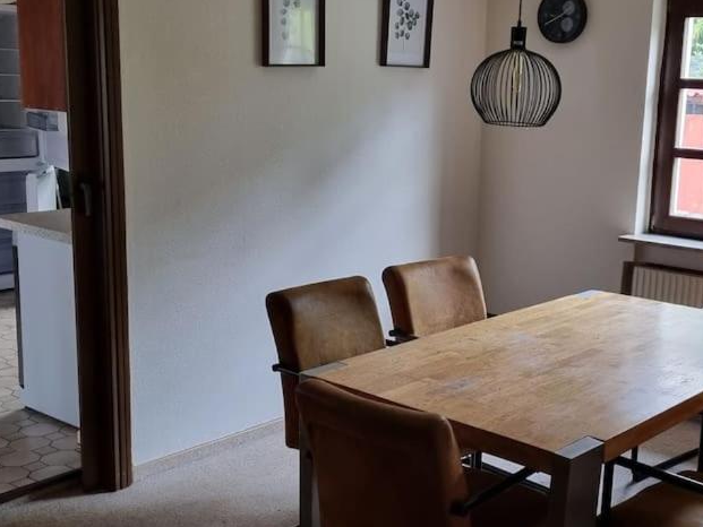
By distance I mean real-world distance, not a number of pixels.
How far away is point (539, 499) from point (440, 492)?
54 centimetres

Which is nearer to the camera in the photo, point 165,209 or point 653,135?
point 165,209

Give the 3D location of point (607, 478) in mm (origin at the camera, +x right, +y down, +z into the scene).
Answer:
(706, 595, 2640)

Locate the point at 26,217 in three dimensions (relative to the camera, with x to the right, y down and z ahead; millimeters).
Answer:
(-1432, -202, 4393)

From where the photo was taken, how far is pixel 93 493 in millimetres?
3626

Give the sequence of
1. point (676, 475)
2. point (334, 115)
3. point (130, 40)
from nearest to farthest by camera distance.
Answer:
1. point (676, 475)
2. point (130, 40)
3. point (334, 115)

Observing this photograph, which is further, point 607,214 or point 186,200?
point 607,214

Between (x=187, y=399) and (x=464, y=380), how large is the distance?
1578 mm

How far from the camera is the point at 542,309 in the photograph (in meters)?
3.48

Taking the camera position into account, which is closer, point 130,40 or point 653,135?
point 130,40

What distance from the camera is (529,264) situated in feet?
16.2

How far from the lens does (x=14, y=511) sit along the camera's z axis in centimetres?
348

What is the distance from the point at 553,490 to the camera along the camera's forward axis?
2105mm

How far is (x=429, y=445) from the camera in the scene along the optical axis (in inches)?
79.5

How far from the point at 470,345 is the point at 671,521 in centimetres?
83

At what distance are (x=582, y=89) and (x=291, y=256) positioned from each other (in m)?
1.65

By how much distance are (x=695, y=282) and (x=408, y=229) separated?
1.37 meters

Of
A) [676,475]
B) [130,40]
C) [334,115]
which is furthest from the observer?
[334,115]

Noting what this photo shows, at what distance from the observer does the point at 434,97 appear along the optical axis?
471 cm

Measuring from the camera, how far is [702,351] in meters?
2.93

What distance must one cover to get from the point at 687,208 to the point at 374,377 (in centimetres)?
248

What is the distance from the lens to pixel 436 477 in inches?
80.5

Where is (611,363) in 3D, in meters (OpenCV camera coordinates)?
(0.76, 0.29, 2.80)
